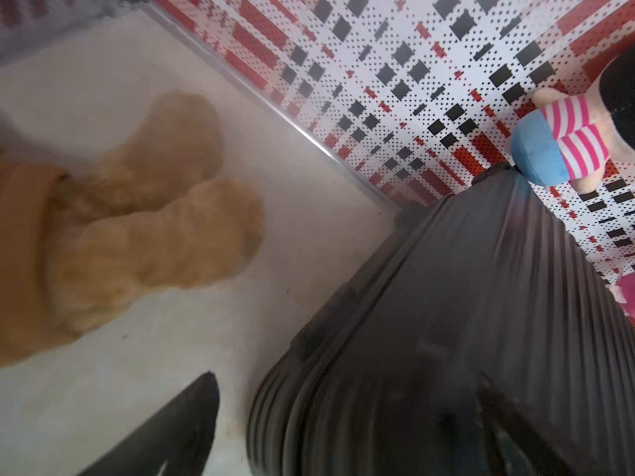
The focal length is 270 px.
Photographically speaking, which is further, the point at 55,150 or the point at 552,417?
the point at 55,150

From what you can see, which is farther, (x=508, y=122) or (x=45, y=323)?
(x=508, y=122)

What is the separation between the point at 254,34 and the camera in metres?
0.390

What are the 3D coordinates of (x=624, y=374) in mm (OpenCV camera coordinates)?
(270, 113, 208)

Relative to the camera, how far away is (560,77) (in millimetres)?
297

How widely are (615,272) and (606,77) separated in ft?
1.455

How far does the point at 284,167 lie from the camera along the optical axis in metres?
0.397

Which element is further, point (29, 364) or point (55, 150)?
point (55, 150)

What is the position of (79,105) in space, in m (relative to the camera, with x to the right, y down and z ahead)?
(-0.233, -0.123, 0.289)

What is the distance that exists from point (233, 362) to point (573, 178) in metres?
0.409

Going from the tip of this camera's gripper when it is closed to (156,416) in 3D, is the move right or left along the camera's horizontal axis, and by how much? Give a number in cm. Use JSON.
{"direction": "left", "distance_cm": 5.4}

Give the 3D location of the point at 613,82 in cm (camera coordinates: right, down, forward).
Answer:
(29.3, -14.4, 23.3)

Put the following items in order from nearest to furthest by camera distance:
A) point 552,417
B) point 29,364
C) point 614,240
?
point 552,417, point 29,364, point 614,240

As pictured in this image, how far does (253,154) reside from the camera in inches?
14.85

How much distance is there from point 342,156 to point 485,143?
0.781 ft

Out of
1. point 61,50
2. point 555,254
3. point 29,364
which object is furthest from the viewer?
point 61,50

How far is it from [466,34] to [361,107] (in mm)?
162

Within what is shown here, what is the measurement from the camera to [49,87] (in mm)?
281

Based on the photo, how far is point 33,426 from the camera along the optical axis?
0.196 m

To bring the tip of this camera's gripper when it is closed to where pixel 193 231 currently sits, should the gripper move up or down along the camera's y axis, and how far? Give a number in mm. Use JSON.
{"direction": "up", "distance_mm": 53}

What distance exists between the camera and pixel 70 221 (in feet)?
0.574

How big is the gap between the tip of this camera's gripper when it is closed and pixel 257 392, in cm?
19.4

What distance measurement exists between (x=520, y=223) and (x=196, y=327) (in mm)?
313

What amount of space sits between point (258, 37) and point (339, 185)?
229mm

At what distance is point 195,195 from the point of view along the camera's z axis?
18.4cm

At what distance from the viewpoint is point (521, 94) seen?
325 millimetres

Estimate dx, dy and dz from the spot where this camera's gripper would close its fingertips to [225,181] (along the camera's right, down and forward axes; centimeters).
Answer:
(-7.2, -8.6, 9.5)
